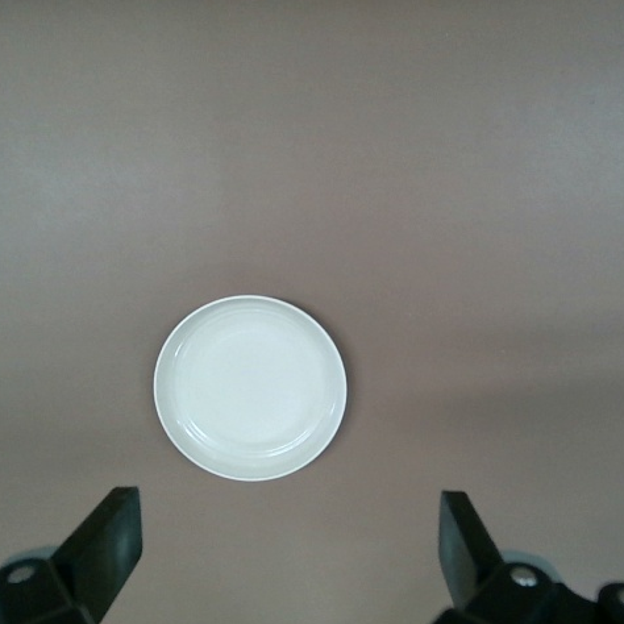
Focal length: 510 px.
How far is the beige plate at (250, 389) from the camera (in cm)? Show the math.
True size ≈ 20.0 cm
Edges: (153, 388), (346, 388)
Size in pixels = 346 - 153 = 193 px
Distance = focal length × true size / size in pixels = 510 × 20.0 / 193 = 52.8 cm
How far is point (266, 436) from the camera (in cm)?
54.9
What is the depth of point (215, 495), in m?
0.566
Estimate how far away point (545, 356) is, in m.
0.542
